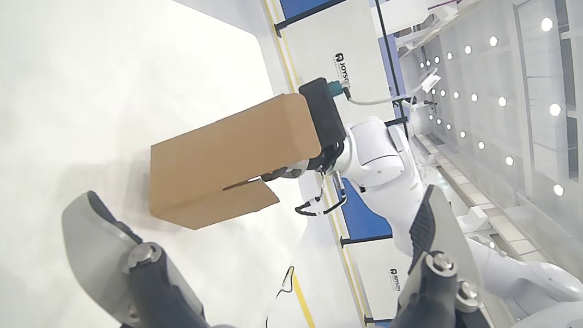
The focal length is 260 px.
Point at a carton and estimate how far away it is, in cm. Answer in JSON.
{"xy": [228, 153], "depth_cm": 25.7}
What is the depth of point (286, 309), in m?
1.830
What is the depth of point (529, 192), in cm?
522.8
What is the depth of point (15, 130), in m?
0.190
